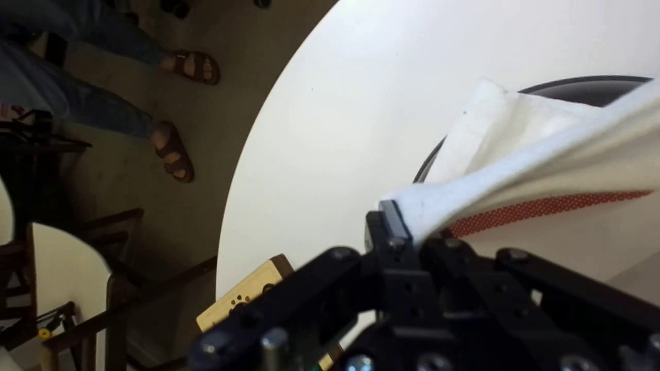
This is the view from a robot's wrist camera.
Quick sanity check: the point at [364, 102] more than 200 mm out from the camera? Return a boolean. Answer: true
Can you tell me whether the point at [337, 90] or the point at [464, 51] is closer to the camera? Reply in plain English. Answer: That would be the point at [464, 51].
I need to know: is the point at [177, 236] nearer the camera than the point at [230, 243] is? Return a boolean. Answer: false
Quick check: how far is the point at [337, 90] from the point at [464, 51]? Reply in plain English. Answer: About 141 mm.
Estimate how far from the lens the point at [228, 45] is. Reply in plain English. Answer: Estimated at 1554 mm.
